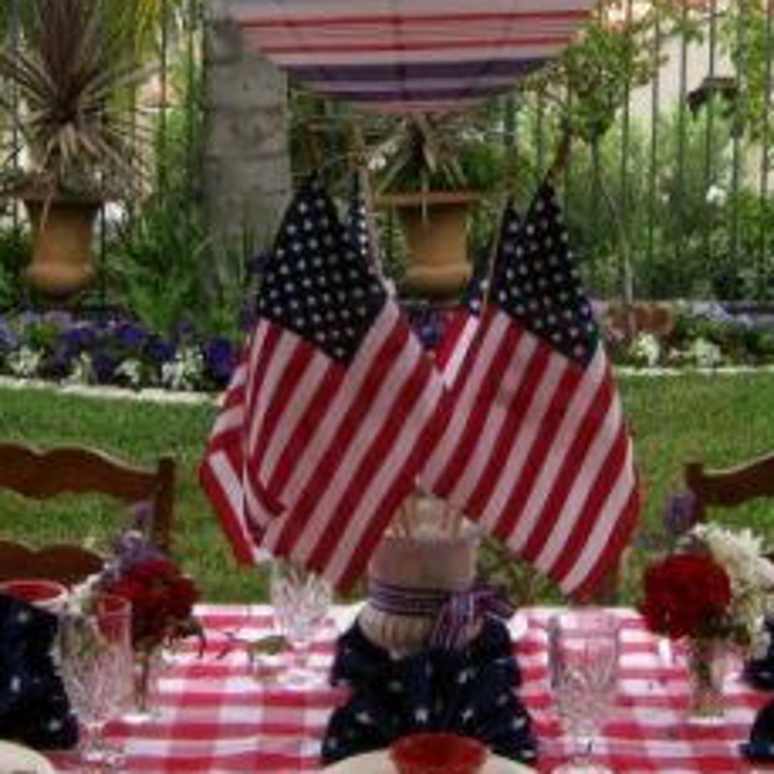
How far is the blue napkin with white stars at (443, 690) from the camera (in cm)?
272.7
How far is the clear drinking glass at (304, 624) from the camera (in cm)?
308.2
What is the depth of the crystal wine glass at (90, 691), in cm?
264.1
